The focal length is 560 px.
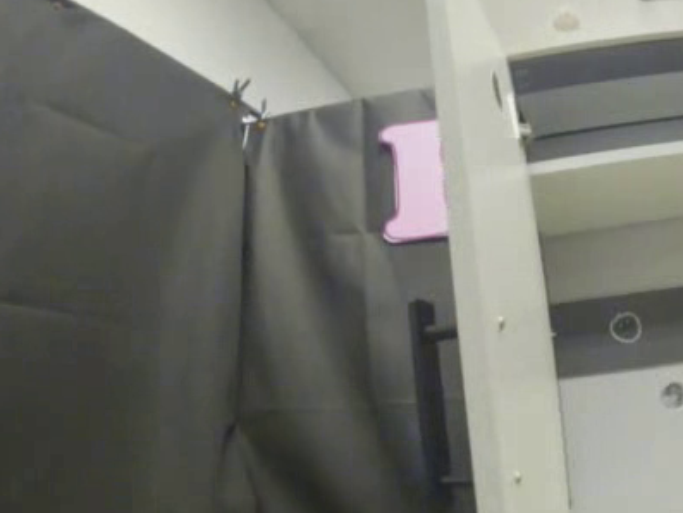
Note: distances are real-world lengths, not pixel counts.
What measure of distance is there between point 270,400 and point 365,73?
105.40 inches

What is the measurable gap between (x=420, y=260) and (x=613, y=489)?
2.172 feet

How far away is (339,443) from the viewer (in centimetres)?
107.0

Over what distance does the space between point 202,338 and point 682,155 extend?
977mm

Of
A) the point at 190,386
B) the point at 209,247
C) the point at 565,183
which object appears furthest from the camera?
the point at 209,247

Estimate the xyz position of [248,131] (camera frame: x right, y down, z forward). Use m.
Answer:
(-0.272, -0.397, 1.509)

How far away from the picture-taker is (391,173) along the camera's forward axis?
129.6cm

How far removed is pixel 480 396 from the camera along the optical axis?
0.848ft

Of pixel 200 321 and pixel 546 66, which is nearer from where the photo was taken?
pixel 546 66

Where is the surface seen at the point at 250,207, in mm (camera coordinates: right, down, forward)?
(-237, -143, 1396)

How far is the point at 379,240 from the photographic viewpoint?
1.225m

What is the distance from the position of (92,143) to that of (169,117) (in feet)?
0.902

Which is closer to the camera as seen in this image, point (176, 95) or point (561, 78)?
point (561, 78)

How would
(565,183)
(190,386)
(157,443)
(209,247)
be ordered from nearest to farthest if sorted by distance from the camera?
(565,183), (157,443), (190,386), (209,247)

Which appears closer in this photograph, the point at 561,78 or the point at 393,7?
the point at 561,78

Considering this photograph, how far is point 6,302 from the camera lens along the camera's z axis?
0.777 meters

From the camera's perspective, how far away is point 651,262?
0.732 metres

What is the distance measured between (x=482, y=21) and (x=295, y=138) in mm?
998

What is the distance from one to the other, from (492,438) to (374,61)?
10.569 ft

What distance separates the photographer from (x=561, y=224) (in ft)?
2.531

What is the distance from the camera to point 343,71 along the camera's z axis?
3.236 metres

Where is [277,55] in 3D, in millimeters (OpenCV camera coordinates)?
(-353, -1118, 2563)

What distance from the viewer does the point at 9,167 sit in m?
0.833
